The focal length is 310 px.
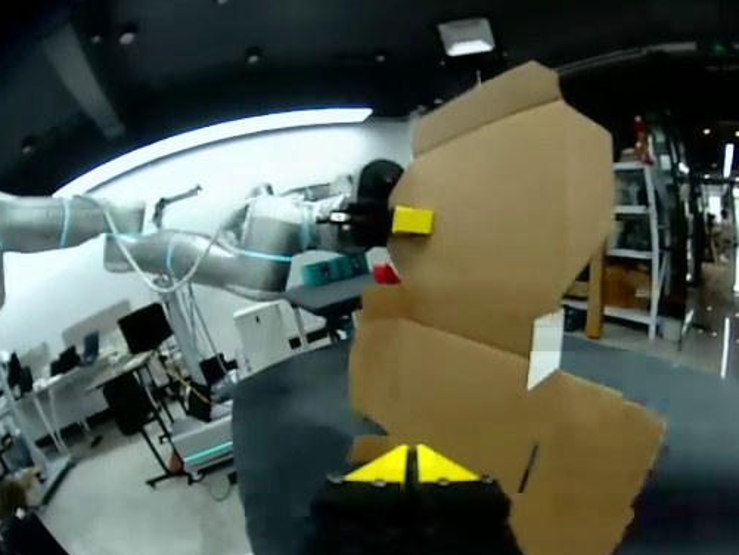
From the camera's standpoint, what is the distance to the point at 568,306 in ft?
7.949

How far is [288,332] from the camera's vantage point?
3.031 metres

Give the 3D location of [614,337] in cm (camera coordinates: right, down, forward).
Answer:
(196.2, 40.5, 188.2)

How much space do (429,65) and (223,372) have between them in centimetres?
381.8

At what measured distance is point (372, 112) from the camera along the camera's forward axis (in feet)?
11.188

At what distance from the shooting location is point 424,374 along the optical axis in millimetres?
279

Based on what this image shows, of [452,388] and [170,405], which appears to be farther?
[170,405]

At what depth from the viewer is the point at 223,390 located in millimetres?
1671

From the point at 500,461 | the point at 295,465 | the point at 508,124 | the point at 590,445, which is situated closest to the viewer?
the point at 590,445

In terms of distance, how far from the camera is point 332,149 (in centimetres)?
335.8

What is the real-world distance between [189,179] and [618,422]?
351.6 cm

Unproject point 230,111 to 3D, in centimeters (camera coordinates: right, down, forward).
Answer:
(-154.6, -186.4, 279.6)

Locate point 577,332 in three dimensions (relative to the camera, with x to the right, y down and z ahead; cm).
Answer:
(174.5, 41.1, 214.7)

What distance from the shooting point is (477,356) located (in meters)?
0.220

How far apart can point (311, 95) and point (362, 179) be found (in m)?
3.413

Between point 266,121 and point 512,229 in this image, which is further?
point 266,121

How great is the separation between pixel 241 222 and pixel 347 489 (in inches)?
62.07

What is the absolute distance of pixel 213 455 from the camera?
1351 millimetres

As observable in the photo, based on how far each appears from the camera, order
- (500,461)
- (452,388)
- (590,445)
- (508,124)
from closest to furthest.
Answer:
(590,445) → (500,461) → (508,124) → (452,388)

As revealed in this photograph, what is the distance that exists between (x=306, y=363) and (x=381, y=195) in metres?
0.508

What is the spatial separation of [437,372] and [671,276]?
2879 millimetres

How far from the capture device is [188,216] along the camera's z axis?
8.997 ft

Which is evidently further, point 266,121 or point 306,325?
point 306,325
